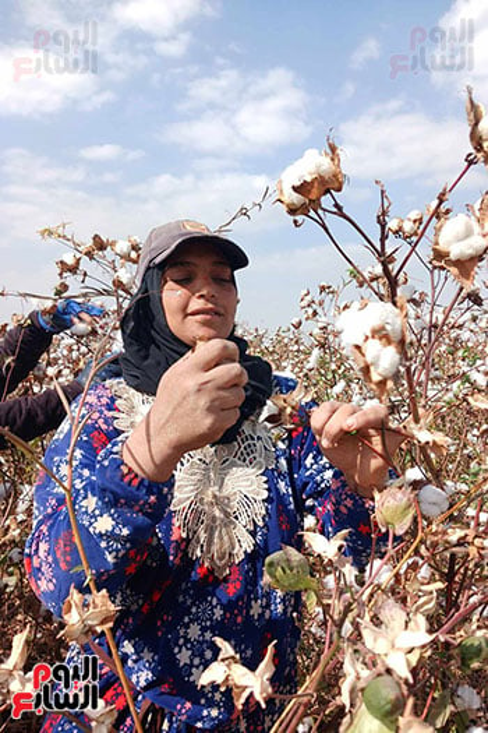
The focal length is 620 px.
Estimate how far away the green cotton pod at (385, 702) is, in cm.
43.3
